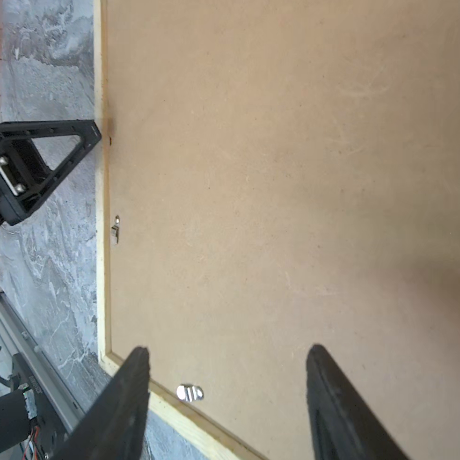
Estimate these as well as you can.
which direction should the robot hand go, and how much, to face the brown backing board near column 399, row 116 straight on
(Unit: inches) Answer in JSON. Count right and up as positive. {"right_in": 2.8, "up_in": 2.1}
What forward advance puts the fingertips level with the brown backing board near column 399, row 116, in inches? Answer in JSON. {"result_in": 2.4}
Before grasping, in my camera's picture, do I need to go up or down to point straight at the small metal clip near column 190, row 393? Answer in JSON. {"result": "down"}
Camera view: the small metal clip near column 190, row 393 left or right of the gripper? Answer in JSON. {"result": "left"}
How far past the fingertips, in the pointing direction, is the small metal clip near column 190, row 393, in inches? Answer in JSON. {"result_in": 2.6}
